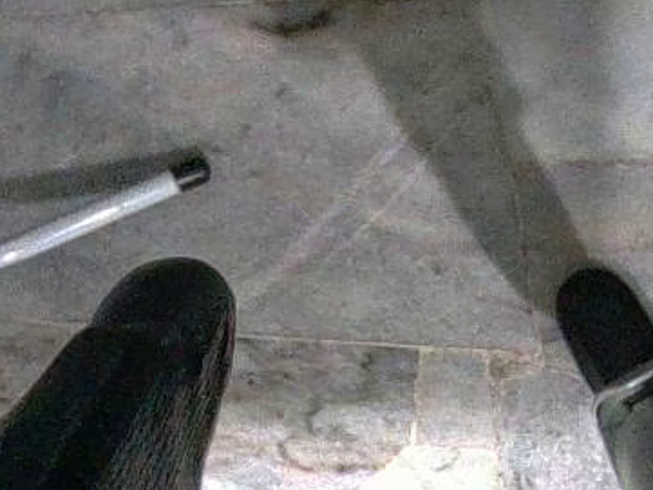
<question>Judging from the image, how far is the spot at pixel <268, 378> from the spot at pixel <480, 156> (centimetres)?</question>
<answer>27.4</answer>
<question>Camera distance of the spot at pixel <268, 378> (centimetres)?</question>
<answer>67.7</answer>
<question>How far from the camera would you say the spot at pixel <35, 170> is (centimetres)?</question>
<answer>74.0</answer>
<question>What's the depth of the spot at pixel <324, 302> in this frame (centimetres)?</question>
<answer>65.6</answer>
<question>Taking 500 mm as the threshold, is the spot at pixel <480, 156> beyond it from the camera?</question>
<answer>Yes.</answer>
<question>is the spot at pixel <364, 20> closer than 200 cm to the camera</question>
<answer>Yes.</answer>
